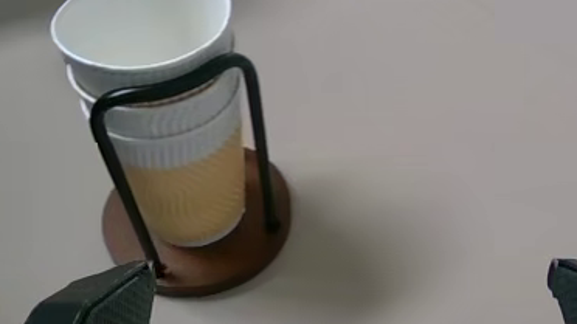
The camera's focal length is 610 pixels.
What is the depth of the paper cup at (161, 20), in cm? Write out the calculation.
Actual span ≈ 7.1 cm
Edges: (55, 46), (230, 4)
Span in pixels = √((230 - 55)² + (46 - 4)²) = 180 px
Distance from the camera = focal length × actual span / span in pixels = 610 × 7.1 / 180 = 24.1 cm
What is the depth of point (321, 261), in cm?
31.5
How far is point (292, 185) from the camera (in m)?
0.347
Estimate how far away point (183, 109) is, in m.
0.240
